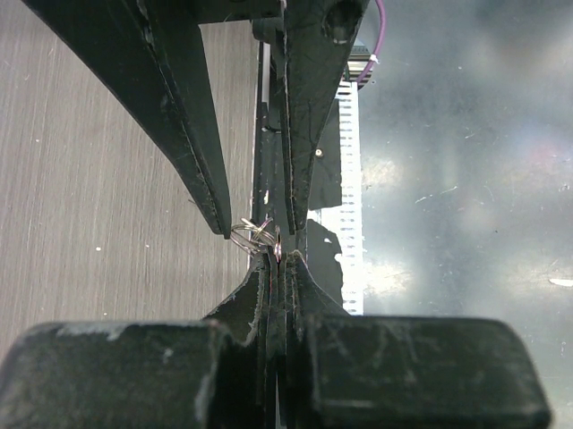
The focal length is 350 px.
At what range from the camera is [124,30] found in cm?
7.2

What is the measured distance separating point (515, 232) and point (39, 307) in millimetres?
594

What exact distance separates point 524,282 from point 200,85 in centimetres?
45.9

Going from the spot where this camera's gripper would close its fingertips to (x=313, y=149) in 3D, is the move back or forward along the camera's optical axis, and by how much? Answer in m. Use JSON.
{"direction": "back", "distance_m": 0.045}

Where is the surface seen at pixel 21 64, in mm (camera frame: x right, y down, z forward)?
(-369, -210, 481)

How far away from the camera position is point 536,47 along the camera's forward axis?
47.7 cm

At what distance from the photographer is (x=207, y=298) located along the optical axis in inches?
16.73

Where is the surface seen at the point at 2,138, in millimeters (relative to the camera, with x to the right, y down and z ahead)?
(-379, -104, 462)

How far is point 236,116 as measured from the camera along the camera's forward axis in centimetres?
46.6

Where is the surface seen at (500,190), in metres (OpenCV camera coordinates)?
(0.272, -0.033, 0.444)

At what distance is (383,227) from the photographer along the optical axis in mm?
437

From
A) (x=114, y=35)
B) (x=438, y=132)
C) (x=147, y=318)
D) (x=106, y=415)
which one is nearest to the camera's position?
(x=106, y=415)

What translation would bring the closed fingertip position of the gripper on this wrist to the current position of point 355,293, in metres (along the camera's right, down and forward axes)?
(0.086, 0.075, 0.273)

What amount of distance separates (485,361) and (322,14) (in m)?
0.070

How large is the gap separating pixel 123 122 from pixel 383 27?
1.242 ft

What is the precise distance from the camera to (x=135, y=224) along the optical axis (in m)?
0.441

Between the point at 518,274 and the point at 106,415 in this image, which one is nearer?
the point at 106,415

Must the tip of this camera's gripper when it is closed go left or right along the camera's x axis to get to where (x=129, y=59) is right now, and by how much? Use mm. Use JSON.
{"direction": "left", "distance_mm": 32}

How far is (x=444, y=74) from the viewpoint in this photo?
0.472 metres

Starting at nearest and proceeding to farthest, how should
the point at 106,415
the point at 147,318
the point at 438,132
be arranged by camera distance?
1. the point at 106,415
2. the point at 147,318
3. the point at 438,132

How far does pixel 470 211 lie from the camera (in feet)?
1.441

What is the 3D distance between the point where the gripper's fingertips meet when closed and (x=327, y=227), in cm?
29.2

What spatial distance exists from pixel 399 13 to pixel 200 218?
1.297 ft

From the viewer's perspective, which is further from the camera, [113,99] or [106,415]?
[113,99]

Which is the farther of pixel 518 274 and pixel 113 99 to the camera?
pixel 113 99

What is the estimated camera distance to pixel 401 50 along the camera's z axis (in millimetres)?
479

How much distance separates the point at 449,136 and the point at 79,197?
486mm
